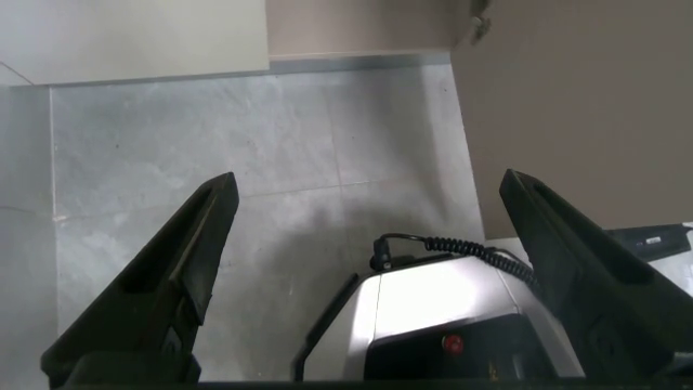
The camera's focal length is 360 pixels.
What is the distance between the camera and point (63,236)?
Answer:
26.5 inches.
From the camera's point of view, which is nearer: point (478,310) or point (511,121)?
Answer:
Point (478,310).
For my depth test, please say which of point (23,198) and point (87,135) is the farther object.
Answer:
Point (87,135).
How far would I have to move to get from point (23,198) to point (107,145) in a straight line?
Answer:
6.6 inches.
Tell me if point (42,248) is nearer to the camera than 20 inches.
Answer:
No.
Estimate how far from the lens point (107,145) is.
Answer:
27.9 inches.
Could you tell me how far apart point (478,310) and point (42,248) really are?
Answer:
29.9 inches.
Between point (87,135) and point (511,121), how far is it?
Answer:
32.1 inches.
